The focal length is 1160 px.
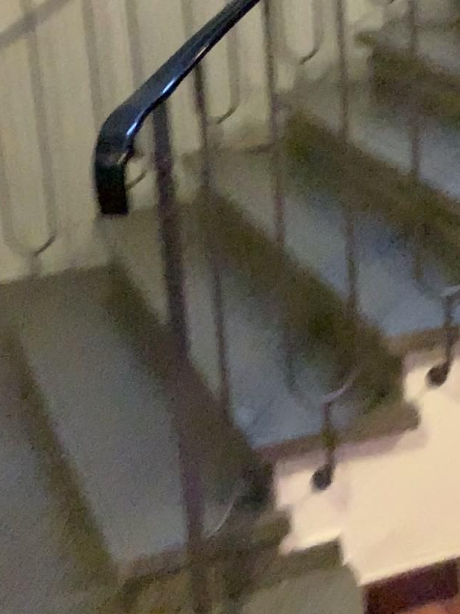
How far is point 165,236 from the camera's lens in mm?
2381

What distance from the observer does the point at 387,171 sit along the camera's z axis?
9.73 feet

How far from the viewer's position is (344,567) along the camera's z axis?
2406mm

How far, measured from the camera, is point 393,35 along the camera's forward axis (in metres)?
3.79

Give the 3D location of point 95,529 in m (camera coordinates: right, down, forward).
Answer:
(-0.27, 0.45, 2.44)

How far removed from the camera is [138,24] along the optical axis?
3771 millimetres

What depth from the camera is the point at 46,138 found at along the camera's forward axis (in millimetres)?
3823

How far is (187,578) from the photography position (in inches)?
85.8

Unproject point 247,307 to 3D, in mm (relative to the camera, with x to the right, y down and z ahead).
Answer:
(42, -1, 2870)

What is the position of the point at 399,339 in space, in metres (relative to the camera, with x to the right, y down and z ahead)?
(0.34, 0.06, 2.31)

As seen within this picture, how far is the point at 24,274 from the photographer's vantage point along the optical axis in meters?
3.95

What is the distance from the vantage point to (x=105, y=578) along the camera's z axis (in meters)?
2.41
